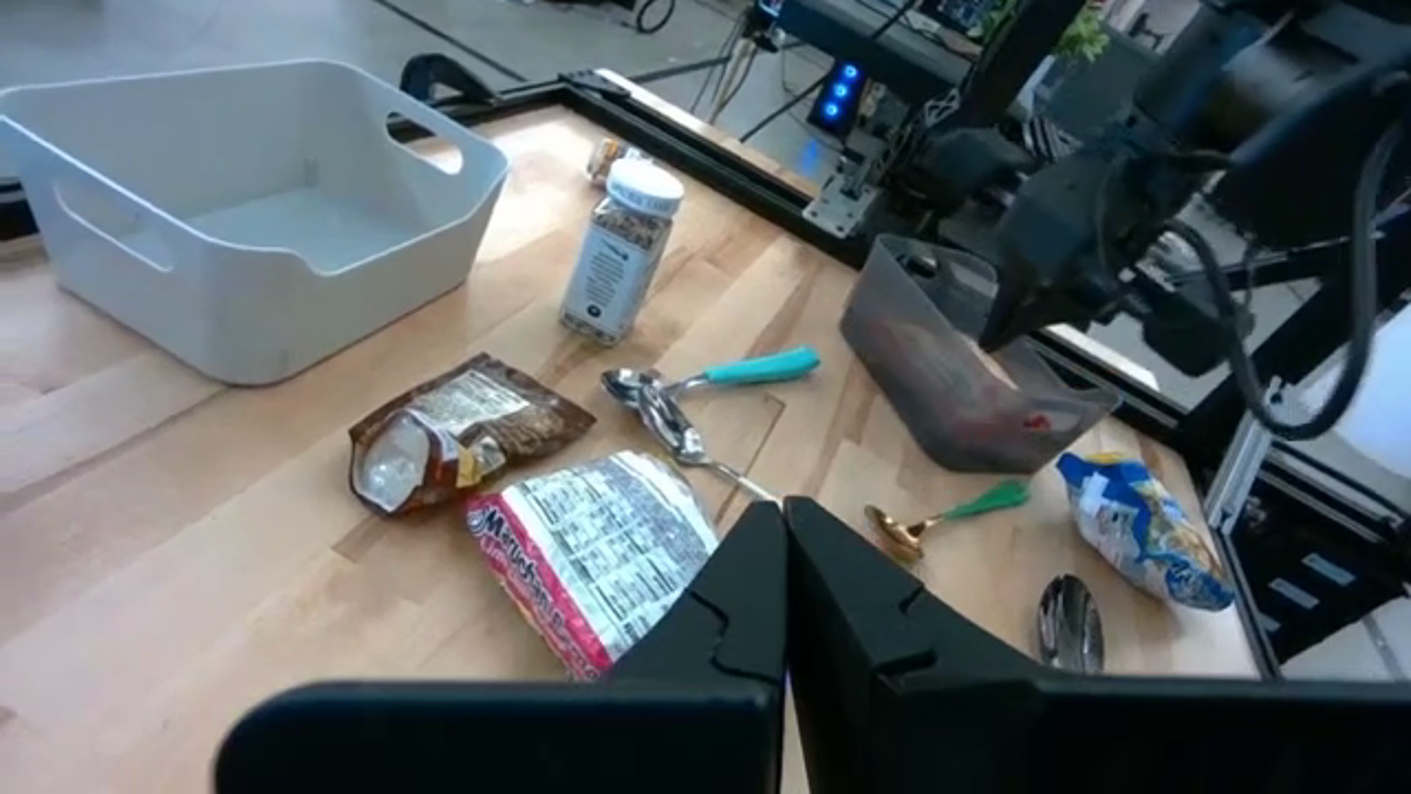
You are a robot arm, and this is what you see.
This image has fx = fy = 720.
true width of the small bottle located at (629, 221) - 4.5 cm
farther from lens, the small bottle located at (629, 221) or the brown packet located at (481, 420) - The small bottle
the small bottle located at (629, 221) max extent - 11.3 cm
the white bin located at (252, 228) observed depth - 40.9 cm
